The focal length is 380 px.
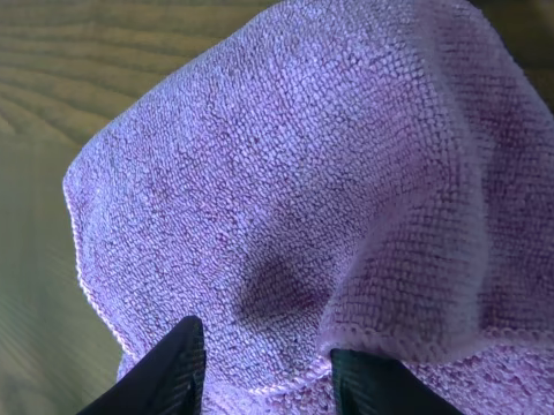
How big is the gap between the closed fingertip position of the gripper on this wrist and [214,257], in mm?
38

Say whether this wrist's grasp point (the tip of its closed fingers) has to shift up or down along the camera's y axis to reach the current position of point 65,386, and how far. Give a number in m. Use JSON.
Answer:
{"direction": "down", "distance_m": 0.084}

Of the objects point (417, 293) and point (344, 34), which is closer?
point (417, 293)

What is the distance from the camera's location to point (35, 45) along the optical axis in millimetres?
227

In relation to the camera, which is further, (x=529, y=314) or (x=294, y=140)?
(x=294, y=140)

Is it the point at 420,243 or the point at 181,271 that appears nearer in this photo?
the point at 420,243

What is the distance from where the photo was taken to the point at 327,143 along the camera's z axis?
10.7 centimetres

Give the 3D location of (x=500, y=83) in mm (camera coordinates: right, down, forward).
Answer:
(56, -31, 95)

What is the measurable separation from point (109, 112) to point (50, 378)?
19.0 cm

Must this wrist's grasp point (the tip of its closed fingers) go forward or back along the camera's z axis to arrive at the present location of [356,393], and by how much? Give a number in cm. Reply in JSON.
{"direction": "back", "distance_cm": 2.7}

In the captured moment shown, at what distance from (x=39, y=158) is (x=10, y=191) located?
4.9 cm

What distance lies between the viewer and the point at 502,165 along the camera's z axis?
9.7 cm

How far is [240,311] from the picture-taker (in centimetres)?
11.7

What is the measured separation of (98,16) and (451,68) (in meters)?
0.181

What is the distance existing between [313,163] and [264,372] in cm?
6.4

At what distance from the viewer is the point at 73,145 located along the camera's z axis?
0.213 metres

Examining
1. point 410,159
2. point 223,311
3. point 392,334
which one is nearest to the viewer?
point 392,334

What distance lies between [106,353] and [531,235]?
215mm

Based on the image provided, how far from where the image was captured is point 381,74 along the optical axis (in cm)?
9.6

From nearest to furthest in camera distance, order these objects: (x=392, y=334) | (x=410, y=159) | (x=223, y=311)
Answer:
(x=392, y=334) → (x=410, y=159) → (x=223, y=311)

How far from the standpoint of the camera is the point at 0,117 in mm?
257

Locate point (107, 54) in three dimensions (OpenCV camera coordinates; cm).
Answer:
(-8.8, -8.0, 19.1)

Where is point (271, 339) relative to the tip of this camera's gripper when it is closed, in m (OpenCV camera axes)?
(0.002, 0.005, 0.017)

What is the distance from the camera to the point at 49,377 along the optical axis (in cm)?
25.1

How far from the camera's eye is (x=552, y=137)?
0.093 m

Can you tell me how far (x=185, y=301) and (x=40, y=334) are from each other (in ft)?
0.628

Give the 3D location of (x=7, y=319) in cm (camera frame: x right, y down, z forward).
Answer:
(-20.7, 8.6, 27.8)
